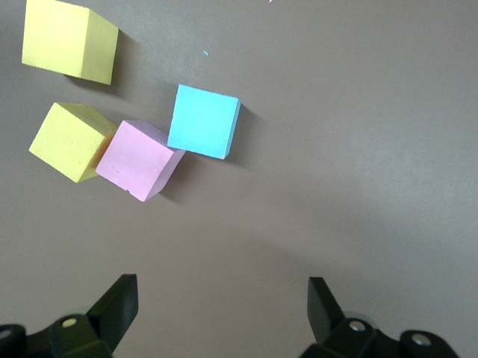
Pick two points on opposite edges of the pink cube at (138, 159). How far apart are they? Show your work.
Actual size ≈ 7.7 cm
Edges: (121, 188), (158, 129)
Size in pixels = √((158 − 121)² + (188 − 129)²) = 70 px
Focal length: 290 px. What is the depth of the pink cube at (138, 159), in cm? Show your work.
Distance from the camera = focal length × actual size ÷ size in pixels = 290 × 7.7 ÷ 70 = 31.9 cm
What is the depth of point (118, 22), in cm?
32.3
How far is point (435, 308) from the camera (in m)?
0.38
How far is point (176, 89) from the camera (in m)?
0.34
